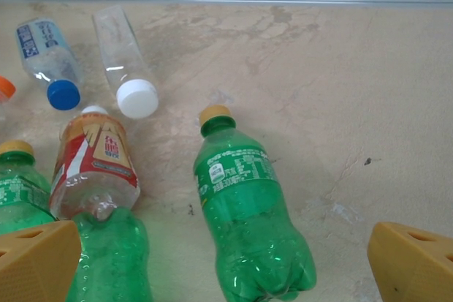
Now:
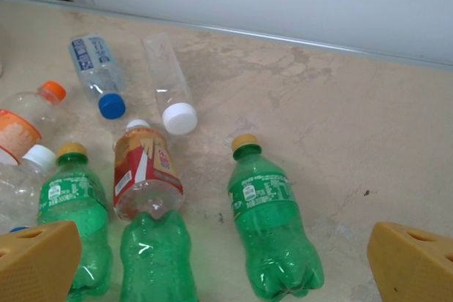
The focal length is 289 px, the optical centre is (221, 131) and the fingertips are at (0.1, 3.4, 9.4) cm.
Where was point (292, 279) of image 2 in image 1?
[276, 280]
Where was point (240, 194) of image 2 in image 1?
[205, 176]
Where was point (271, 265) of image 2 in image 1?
[245, 263]
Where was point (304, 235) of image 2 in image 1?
[289, 222]
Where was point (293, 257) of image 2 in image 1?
[274, 251]
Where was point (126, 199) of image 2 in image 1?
[60, 199]
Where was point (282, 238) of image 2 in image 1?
[259, 228]
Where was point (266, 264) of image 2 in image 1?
[239, 263]
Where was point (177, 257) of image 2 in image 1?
[125, 264]
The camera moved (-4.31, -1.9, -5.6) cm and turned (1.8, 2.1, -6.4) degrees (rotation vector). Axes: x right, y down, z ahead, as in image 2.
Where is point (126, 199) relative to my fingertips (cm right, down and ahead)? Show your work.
Same point in image 1: (60, 199)
Lens distortion: small
Corrected for the turn = (60, 199) rotated by (-1.8, -2.1, 6.4) degrees = (37, 191)
Shift in x = 37 − 126 = -89 px
Pixels from centre = 37 − 221 = -184 px
Depth = (focal length × move right − pixels from centre × move ahead) / shift = (289 × (-4.31) − (-184) × (-5.6)) / (-89) = (-1245.59 − 1030.4) / (-89) = -2275.99 / (-89) = 25.6 cm
Right of the camera = (x − centre x) × depth / focal length = (126 − 221) × 25.6 / 289 = -8.4 cm
Down from the camera = (y − centre y) × depth / focal length = (199 − 131) × 25.6 / 289 = 6.0 cm
Offset = (right, down, depth) − fingertips = (-8.4, 6.0, 25.6) − (0.1, 3.4, 9.4) = (-8.5, 2.6, 16.2) cm
Between the fingers? no
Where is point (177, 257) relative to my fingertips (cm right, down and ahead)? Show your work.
Same point in image 1: (125, 264)
Lens distortion: small
Corrected for the turn = (125, 264) rotated by (-1.8, -2.1, 6.4) degrees = (96, 265)
Shift in x = 96 − 177 = -81 px
Pixels from centre = 96 − 221 = -125 px
Depth = (focal length × move right − pixels from centre × move ahead) / shift = (289 × (-4.31) − (-125) × (-5.6)) / (-81) = (-1245.59 − 700) / (-81) = -1945.59 / (-81) = 24.0 cm
Right of the camera = (x − centre x) × depth / focal length = (177 − 221) × 24.0 / 289 = -3.7 cm
Down from the camera = (y − centre y) × depth / focal length = (257 − 131) × 24.0 / 289 = 10.5 cm
Offset = (right, down, depth) − fingertips = (-3.7, 10.5, 24.0) − (0.1, 3.4, 9.4) = (-3.8, 7.1, 14.6) cm
Between the fingers? no
